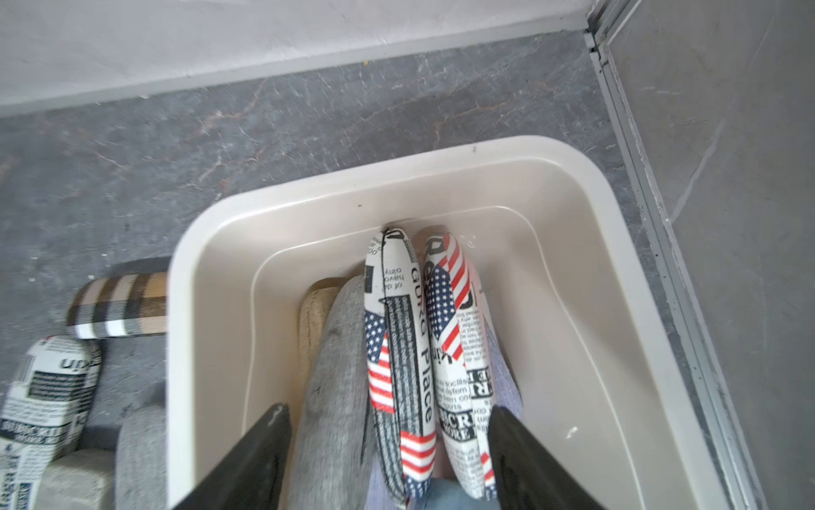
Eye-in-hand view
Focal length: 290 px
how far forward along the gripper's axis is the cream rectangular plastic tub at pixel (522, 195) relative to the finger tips Close to 11 cm.
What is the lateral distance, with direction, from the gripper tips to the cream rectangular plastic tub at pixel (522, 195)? Approximately 8 cm right.
